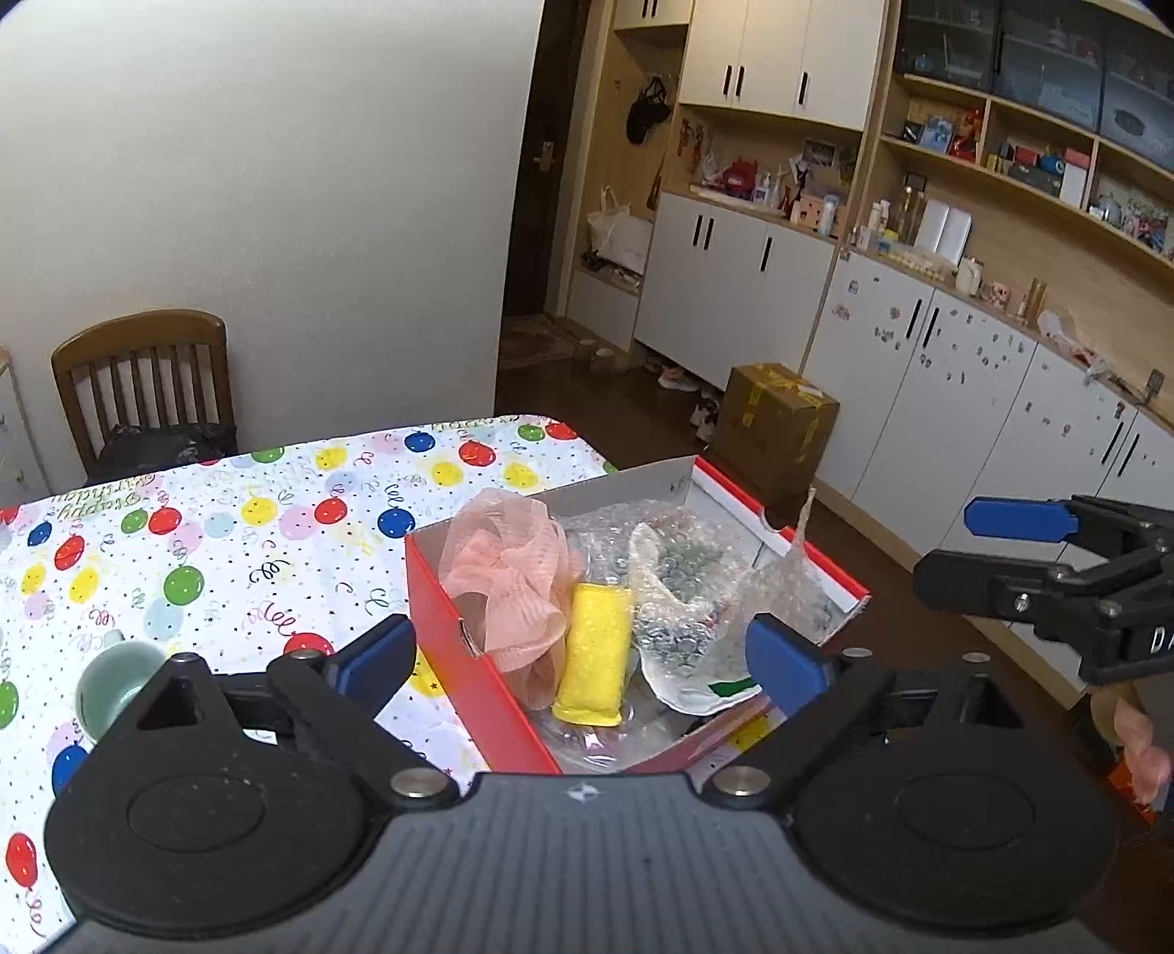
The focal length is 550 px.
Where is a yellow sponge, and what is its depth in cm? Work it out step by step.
Location: (595, 646)
Endpoints: (584, 726), (610, 584)
Size in the image = √((610 - 584)² + (726 - 584)²) = 144 px
Actual size ≈ 9.1 cm
Distance = focal length · actual size / size in the image = 550 · 9.1 / 144 = 34.8 cm
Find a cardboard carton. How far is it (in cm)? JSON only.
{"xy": [778, 426], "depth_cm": 184.2}
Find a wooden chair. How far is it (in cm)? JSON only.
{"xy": [144, 333], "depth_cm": 84.5}
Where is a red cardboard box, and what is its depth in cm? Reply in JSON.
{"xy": [464, 649], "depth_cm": 31.0}
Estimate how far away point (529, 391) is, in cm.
249.6
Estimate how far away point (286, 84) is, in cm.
77.0
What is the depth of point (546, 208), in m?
2.887
